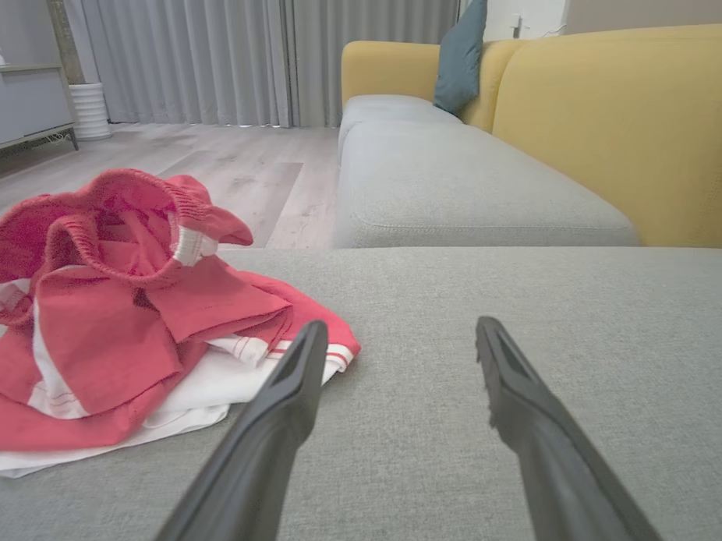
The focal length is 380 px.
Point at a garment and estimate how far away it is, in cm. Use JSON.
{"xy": [118, 312], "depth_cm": 21.9}
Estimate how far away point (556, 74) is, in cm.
108.7
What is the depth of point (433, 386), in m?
0.26
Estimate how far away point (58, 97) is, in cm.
223.0
